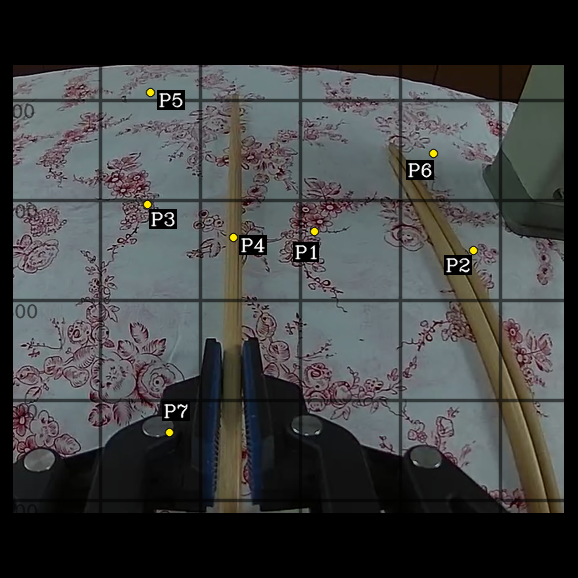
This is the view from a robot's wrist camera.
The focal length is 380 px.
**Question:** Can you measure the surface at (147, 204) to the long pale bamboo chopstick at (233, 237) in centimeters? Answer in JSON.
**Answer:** {"value_cm": 5}

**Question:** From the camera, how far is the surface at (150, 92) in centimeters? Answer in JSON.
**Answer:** {"value_cm": 22}

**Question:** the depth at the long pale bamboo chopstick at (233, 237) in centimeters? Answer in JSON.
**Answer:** {"value_cm": 15}

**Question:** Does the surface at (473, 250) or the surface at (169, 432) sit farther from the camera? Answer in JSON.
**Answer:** {"value": "surface at (473, 250)"}

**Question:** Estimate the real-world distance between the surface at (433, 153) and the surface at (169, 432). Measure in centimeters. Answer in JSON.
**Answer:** {"value_cm": 21}

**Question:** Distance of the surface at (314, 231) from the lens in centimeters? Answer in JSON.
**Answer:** {"value_cm": 16}

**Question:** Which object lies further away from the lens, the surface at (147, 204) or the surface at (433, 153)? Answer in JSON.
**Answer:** {"value": "surface at (433, 153)"}

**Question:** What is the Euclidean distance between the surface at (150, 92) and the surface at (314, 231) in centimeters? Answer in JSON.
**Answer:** {"value_cm": 15}

